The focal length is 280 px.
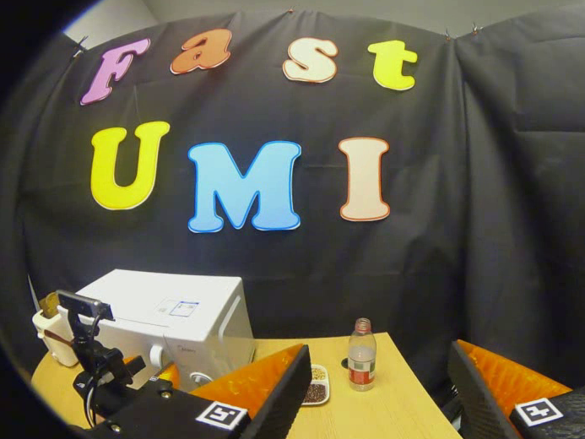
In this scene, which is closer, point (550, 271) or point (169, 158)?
point (550, 271)

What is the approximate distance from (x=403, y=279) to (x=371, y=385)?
1.430 feet

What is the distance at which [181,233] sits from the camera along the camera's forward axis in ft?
2.665

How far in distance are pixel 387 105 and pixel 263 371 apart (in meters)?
0.919

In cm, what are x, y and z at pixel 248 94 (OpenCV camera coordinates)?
(-17.3, -45.2, 79.9)

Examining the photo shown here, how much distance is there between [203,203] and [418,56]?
0.969m

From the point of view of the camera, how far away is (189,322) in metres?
0.422

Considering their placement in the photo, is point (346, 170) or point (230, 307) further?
point (346, 170)

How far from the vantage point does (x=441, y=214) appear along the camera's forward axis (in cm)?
73.7

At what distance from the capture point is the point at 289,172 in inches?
31.81

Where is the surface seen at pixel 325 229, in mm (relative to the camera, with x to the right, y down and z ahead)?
(99, 33, 812)

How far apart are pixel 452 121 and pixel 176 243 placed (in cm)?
99.8

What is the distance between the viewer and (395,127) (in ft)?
2.627

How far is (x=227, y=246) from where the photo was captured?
0.816m

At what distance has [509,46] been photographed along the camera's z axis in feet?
1.596

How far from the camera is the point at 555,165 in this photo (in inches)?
15.64

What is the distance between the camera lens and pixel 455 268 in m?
0.728

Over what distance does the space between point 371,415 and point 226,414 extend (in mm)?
511

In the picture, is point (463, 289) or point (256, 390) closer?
point (256, 390)

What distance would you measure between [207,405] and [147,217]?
866mm

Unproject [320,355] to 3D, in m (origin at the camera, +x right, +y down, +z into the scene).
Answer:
(0.050, 0.404, 0.631)

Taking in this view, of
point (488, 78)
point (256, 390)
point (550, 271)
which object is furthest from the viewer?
point (488, 78)

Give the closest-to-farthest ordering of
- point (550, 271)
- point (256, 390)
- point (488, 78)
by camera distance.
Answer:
point (256, 390) < point (550, 271) < point (488, 78)
